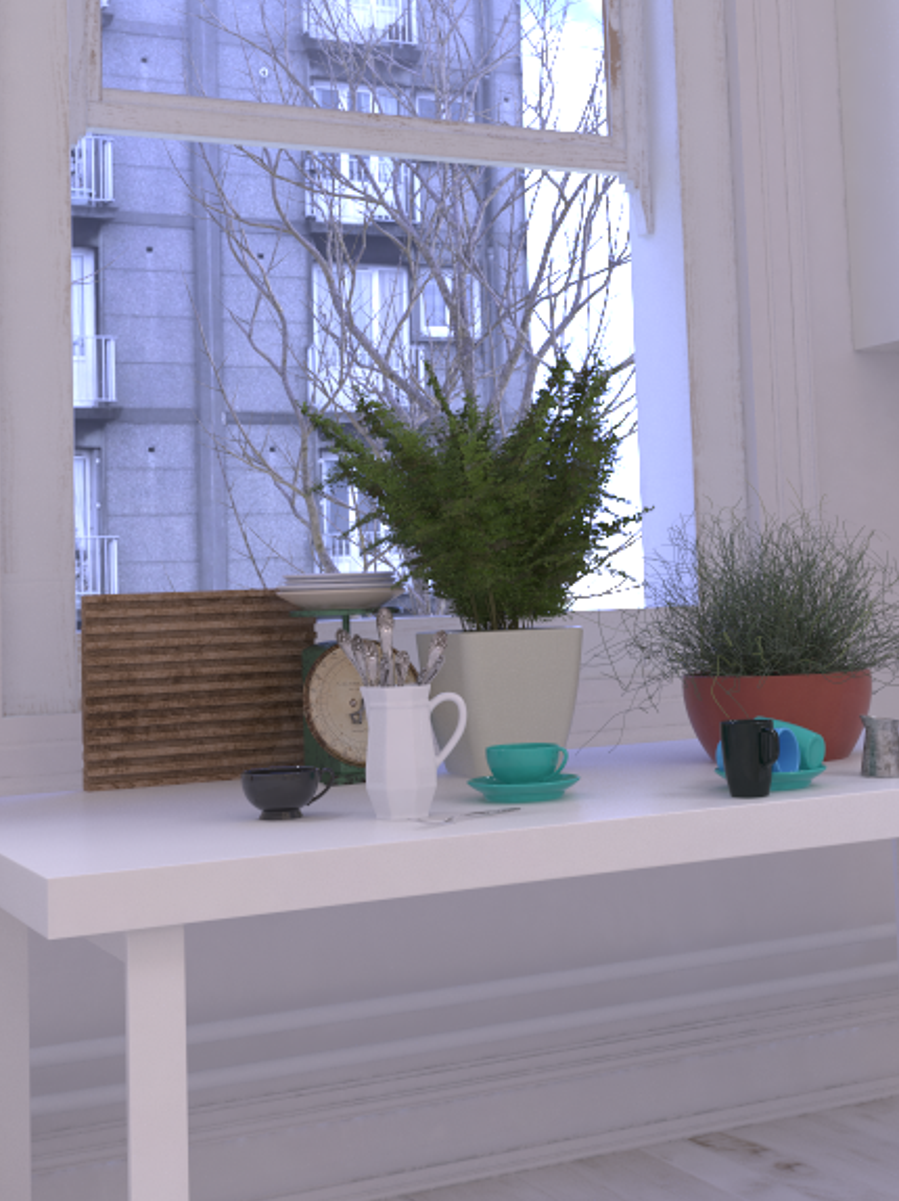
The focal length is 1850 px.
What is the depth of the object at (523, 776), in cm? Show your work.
Edges: (469, 781), (577, 781)
Physical span ≈ 11.5 cm
Apparent span = 577 - 469 = 108 px
Depth = focal length · physical span / apparent span = 1850 · 11.5 / 108 = 197.0 cm
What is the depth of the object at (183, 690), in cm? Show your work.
Edges: (81, 690), (302, 690)
Physical span ≈ 27.7 cm
Apparent span = 302 - 81 = 221 px
Depth = focal length · physical span / apparent span = 1850 · 27.7 / 221 = 231.9 cm
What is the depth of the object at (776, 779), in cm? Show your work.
Edges: (726, 780), (825, 768)
Physical span ≈ 10.8 cm
Apparent span = √((825 - 726)² + (780 - 768)²) = 100 px
Depth = focal length · physical span / apparent span = 1850 · 10.8 / 100 = 199.8 cm
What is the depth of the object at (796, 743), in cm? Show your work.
Edges: (786, 721), (786, 773)
Physical span ≈ 5.6 cm
Apparent span = 773 - 721 = 52 px
Depth = focal length · physical span / apparent span = 1850 · 5.6 / 52 = 199.2 cm
